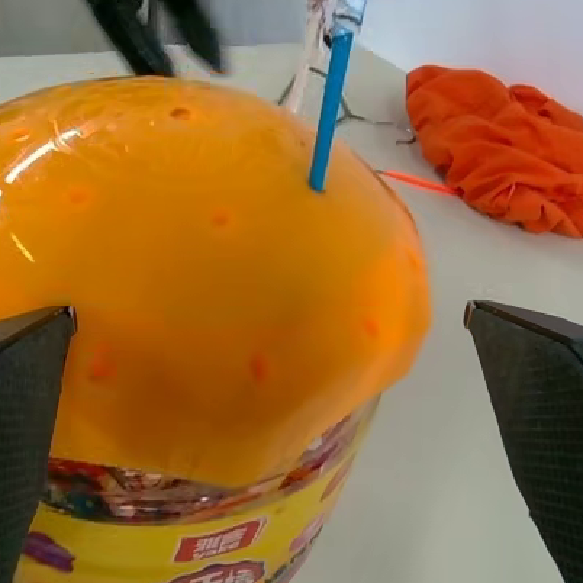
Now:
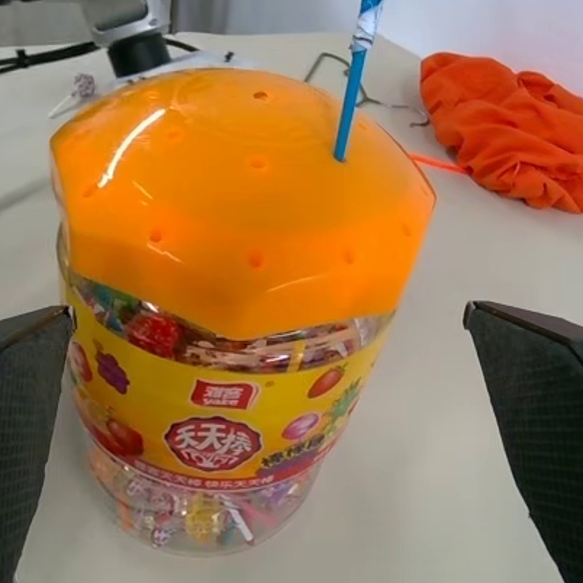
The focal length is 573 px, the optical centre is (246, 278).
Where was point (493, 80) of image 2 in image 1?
[484, 94]
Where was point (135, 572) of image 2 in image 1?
out of view
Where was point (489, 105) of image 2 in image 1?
[480, 120]
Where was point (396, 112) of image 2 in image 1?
[381, 129]
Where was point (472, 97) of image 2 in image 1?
[461, 113]
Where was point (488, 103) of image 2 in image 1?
[478, 119]
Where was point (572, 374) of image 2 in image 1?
on the gripper
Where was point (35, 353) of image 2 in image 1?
on the gripper
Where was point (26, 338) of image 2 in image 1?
on the gripper
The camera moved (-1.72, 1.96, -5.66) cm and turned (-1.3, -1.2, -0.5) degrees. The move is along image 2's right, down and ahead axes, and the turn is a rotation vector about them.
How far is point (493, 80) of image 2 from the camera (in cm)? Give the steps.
In image 1: (484, 94)
Lens distortion: small
Without the rotation = (484, 94) rotated by (1.3, 1.2, 0.5) degrees = (502, 80)
Shift in x = 502 - 493 = 9 px, too small to triangulate
Estimated depth ~ 65.6 cm
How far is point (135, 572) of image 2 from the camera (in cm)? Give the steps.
In image 1: out of view, so can't triangulate
Estimated depth ~ 26.8 cm
